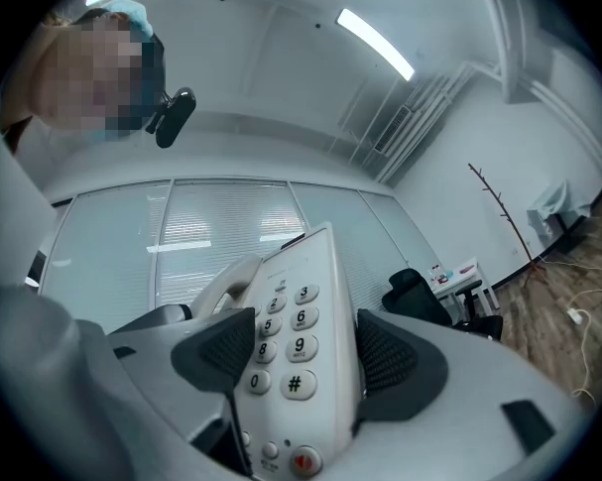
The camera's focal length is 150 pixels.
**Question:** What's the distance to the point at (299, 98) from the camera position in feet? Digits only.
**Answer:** 5.0

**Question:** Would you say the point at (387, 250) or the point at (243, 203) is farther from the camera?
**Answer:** point at (387, 250)

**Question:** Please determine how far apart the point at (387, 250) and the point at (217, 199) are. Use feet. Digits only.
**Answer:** 5.6

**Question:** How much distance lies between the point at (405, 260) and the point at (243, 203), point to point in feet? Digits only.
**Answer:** 5.9

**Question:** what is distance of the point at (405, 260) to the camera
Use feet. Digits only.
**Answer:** 5.0

